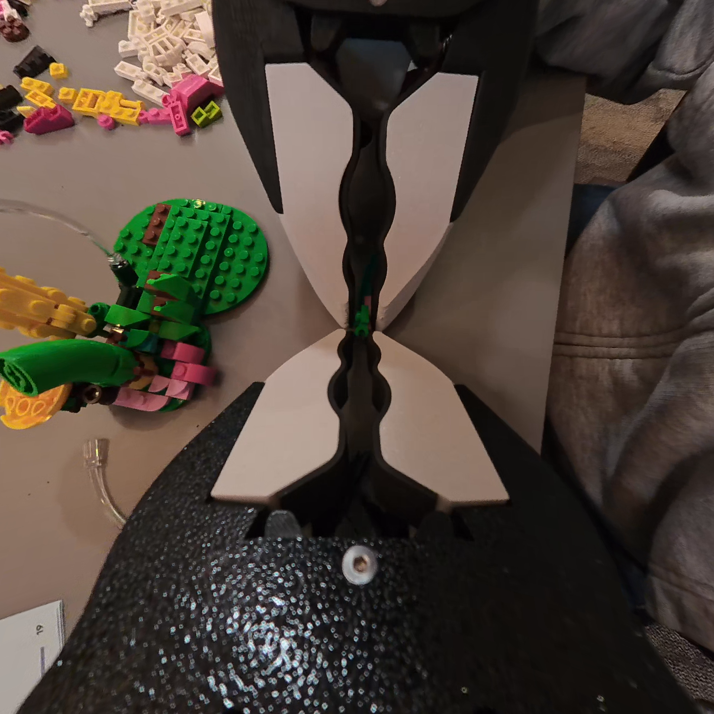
Seen from the camera, of the spot at (60,456) and the bench at (116,174) the further one is the bench at (116,174).
Along the optical axis, the spot at (621,384) lies beyond the spot at (149,481) by 45mm.
The estimated distance from the bench at (116,174) to the spot at (60,456) is 153mm.
